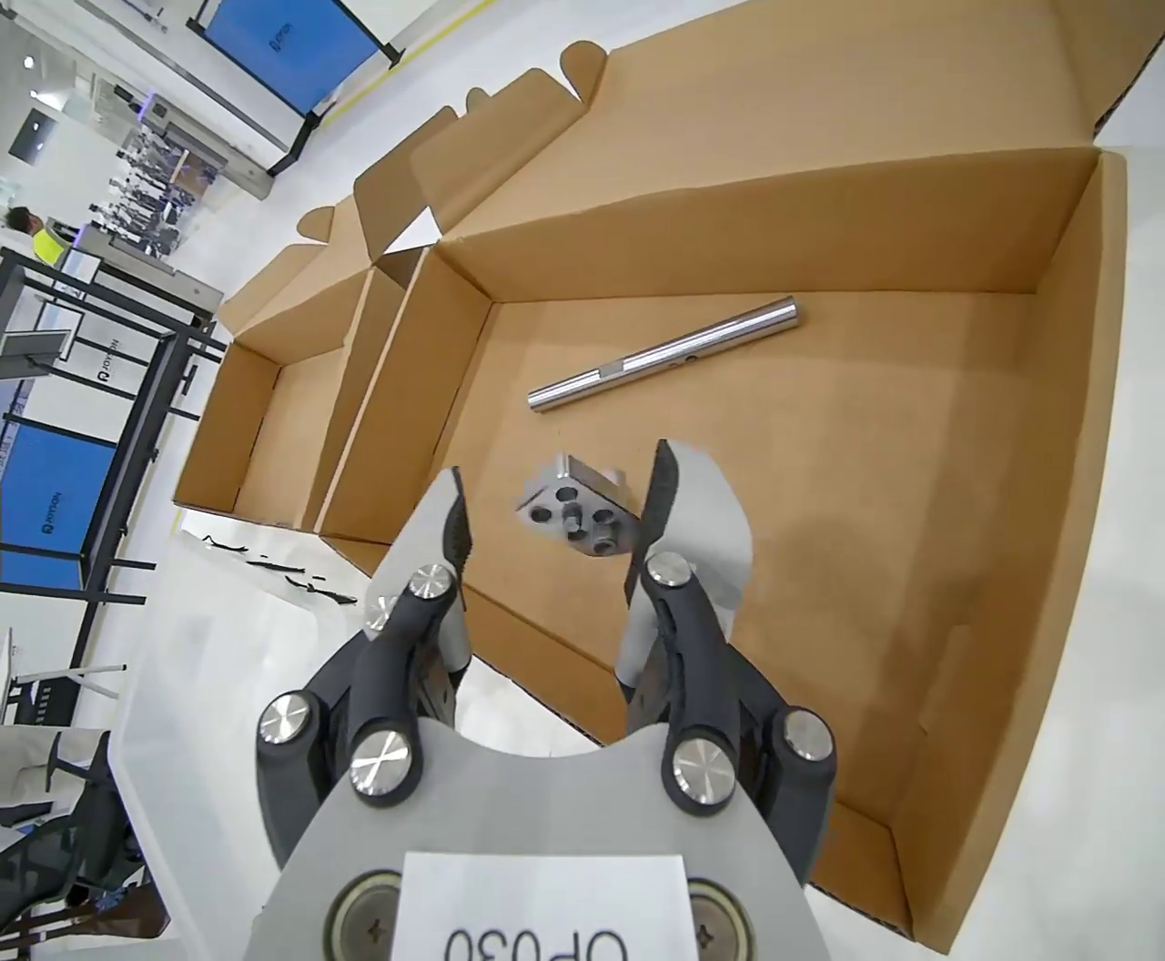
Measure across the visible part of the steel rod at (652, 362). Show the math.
Real size ≈ 15.7 cm
Opposite edges: (529, 407), (798, 309)
Size in the image = √((798 − 529)² + (407 − 309)²) = 286 px
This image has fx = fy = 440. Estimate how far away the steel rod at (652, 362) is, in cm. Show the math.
Depth = focal length × real size ÷ size in the image = 440 × 15.7 ÷ 286 = 24.2 cm
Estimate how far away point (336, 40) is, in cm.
274.3
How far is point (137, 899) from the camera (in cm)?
143.3
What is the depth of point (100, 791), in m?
1.473
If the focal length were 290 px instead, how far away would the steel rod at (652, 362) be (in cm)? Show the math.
Depth = focal length × real size ÷ size in the image = 290 × 15.7 ÷ 286 = 15.9 cm
